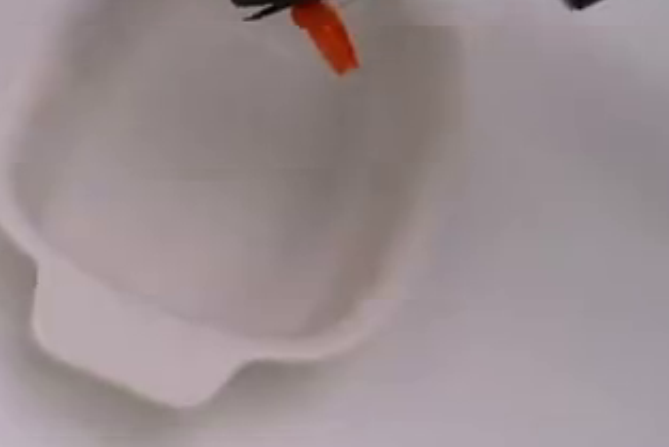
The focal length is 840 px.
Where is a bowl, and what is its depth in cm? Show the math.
Location: (212, 210)
Edges: (26, 76), (401, 272)
Span in pixels = √((401 − 26)² + (272 − 76)²) = 423 px
Physical span ≈ 14.0 cm
Distance from the camera = focal length × physical span ÷ span in pixels = 840 × 14.0 ÷ 423 = 27.8 cm
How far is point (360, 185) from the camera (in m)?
0.33
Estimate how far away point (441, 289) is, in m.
0.32
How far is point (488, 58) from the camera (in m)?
0.40
